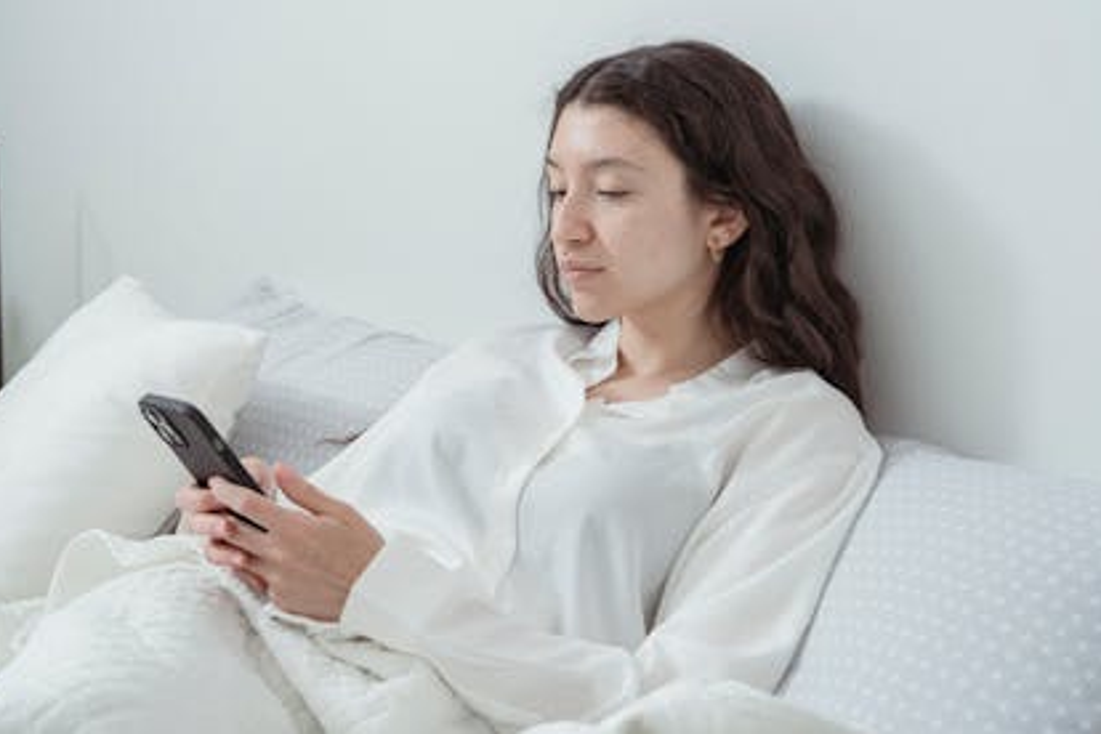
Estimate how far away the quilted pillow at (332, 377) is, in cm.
183.3
